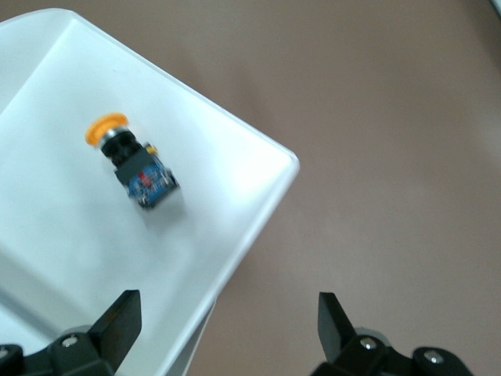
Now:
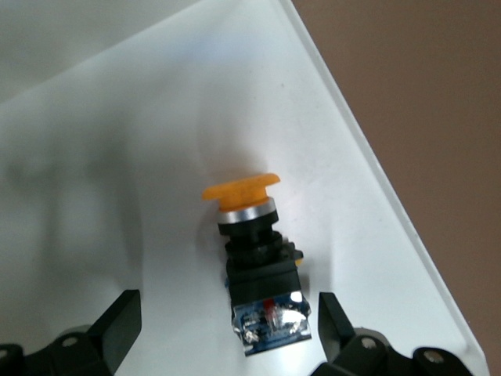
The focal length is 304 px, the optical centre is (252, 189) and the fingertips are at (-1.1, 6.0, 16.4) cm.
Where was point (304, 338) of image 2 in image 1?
[174, 186]
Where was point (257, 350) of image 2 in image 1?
[148, 205]
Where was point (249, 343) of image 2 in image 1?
[143, 203]
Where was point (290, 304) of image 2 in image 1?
[153, 170]
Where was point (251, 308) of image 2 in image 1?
[134, 182]
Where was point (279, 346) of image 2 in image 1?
[158, 196]
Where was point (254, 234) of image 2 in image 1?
[118, 144]
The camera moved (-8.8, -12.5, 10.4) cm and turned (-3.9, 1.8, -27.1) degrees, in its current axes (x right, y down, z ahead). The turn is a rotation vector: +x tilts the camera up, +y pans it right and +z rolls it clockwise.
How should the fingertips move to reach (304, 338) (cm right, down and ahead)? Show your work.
Match in image 1: (174, 186)
Lens distortion: small
Without the rotation = (174, 186) rotated by (3.9, -1.8, 27.1) degrees = (178, 128)
Parallax in y = 128 - 338 = -210 px
Pixels from centre = 128 - 189 = -61 px
Depth = (focal length · move down - pixels from centre · move ahead) / parallax = (304 · (-12.5) - (-61) · 10.4) / (-210) = (-3800 - (-634.4)) / (-210) = -3165.6 / (-210) = 15.1 cm
Right of the camera = (x - centre x) · depth / focal length = (304 - 252) · 15.1 / 304 = 2.6 cm
Down from the camera = (y - centre y) · depth / focal length = (338 - 189) · 15.1 / 304 = 7.4 cm
From the fingertips = (right, down, depth) - fingertips = (2.6, 7.4, 15.1) - (-1.1, 6.0, 16.4) = (3.7, 1.4, -1.3) cm
Between the fingers? maybe
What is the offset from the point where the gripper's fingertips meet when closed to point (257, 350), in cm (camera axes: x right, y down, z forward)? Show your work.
Match in image 1: (148, 205)
Lens distortion: small
Without the rotation = (148, 205) rotated by (3.9, -1.8, 27.1) degrees = (146, 133)
Parallax in y = 133 - 350 = -217 px
Pixels from centre = 133 - 189 = -56 px
Depth = (focal length · move down - pixels from centre · move ahead) / parallax = (304 · (-12.5) - (-56) · 10.4) / (-217) = (-3800 - (-582.4)) / (-217) = -3217.6 / (-217) = 14.8 cm
Right of the camera = (x - centre x) · depth / focal length = (257 - 252) · 14.8 / 304 = 0.2 cm
Down from the camera = (y - centre y) · depth / focal length = (350 - 189) · 14.8 / 304 = 7.8 cm
From the fingertips = (right, down, depth) - fingertips = (0.2, 7.8, 14.8) - (-1.1, 6.0, 16.4) = (1.3, 1.8, -1.6) cm
Between the fingers? maybe
